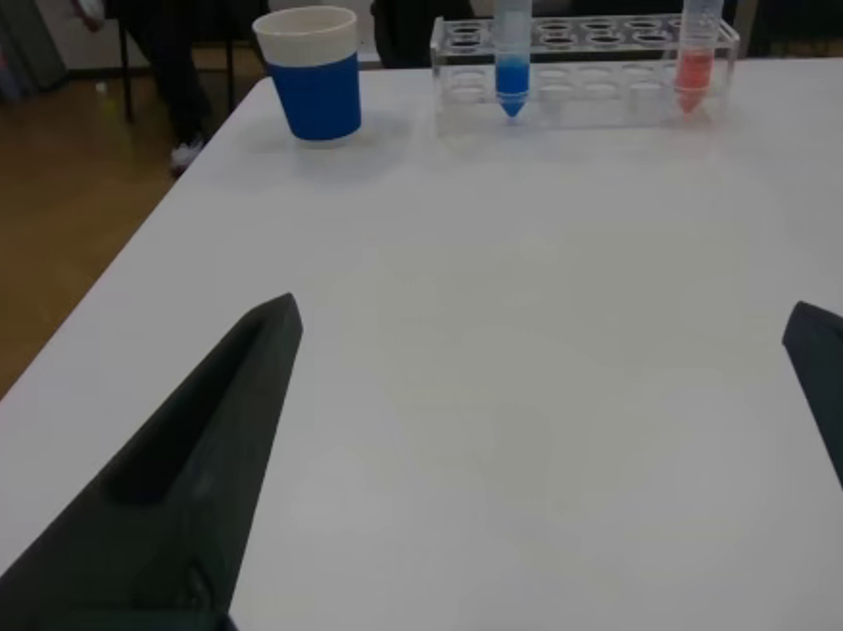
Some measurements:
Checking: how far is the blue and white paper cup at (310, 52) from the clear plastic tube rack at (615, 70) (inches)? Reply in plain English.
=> It's about 12.1 inches.
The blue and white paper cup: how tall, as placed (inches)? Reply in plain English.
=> It stands 3.5 inches high.
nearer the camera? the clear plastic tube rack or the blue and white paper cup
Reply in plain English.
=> That's the blue and white paper cup.
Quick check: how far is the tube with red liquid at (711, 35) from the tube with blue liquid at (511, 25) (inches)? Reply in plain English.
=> Looks like 6.0 inches.
